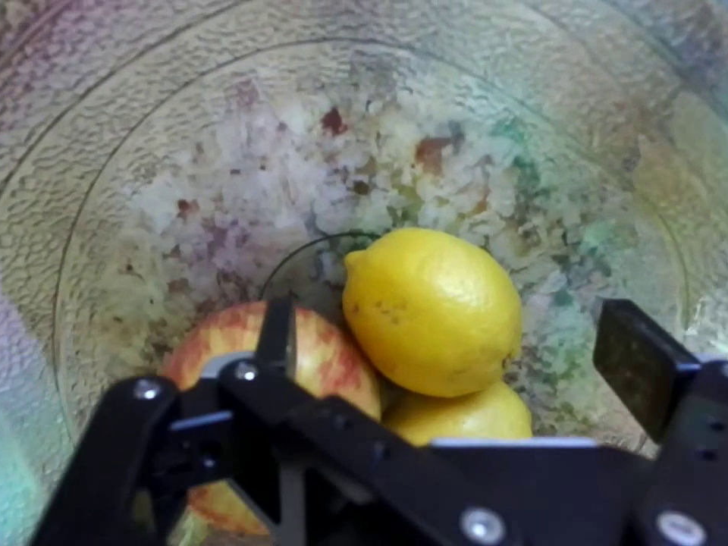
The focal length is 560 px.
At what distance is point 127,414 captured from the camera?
9.8 centimetres

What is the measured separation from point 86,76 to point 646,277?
0.22 meters

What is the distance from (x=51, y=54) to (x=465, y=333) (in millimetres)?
144

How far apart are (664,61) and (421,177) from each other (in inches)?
3.87

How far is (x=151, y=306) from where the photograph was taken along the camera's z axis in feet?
0.80

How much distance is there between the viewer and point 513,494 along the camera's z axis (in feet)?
0.28

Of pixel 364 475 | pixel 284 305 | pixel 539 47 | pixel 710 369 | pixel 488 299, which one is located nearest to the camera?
pixel 364 475

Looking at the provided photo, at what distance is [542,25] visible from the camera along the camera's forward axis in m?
0.21

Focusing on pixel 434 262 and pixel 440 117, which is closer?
pixel 434 262

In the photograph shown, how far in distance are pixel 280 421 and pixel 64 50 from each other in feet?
0.41

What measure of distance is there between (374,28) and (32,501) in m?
0.22

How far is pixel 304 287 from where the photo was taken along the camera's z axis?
24.1 cm

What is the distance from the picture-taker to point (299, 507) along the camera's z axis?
0.10 m

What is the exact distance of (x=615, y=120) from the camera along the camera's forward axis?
0.716 ft

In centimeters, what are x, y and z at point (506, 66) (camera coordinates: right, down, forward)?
(5.4, -7.8, 21.2)

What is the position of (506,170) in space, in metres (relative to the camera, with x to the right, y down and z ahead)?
(0.057, -0.041, 0.223)

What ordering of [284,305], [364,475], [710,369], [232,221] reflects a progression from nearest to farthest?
[364,475] < [710,369] < [284,305] < [232,221]

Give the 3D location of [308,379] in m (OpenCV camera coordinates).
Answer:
(-0.018, 0.034, 0.176)

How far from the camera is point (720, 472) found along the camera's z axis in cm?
8.4

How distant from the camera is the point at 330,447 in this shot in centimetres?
8.6

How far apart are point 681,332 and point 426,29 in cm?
16.6

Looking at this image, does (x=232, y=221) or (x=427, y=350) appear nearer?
(x=427, y=350)

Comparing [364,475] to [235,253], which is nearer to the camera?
[364,475]
